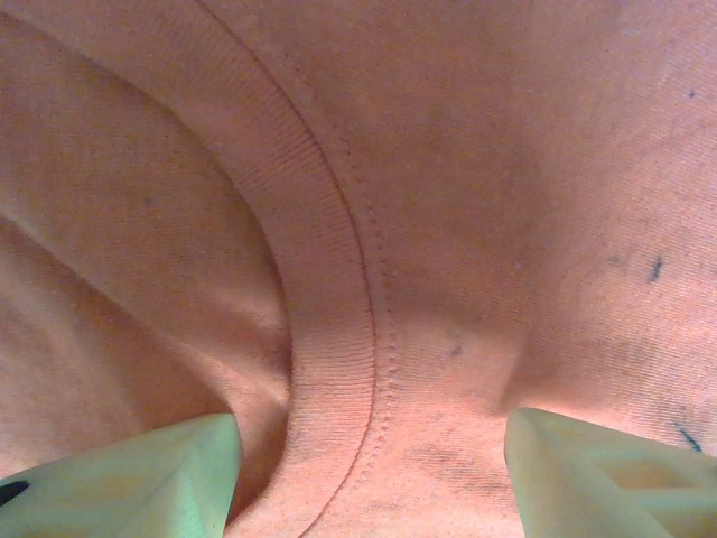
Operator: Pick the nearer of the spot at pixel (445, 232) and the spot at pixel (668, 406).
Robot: The spot at pixel (445, 232).
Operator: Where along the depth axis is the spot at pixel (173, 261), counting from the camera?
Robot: Roughly 7.8 centimeters.
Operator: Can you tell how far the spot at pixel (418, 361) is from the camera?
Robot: Roughly 9.4 centimeters.
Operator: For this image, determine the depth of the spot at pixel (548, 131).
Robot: Roughly 7.9 centimeters.
